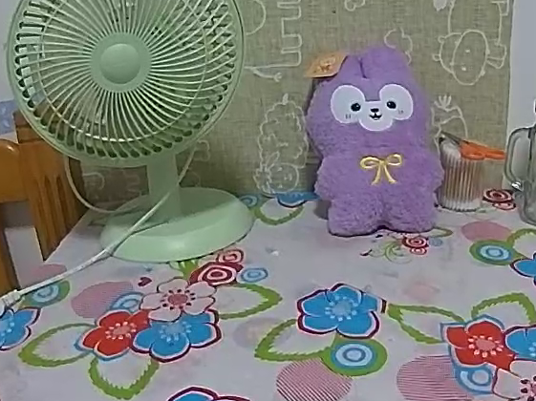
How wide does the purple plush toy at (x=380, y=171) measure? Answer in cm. around 12.0 cm
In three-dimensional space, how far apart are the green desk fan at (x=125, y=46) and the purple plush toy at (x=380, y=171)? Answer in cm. around 28.8 cm
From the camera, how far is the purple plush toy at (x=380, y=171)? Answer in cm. around 60.6 cm
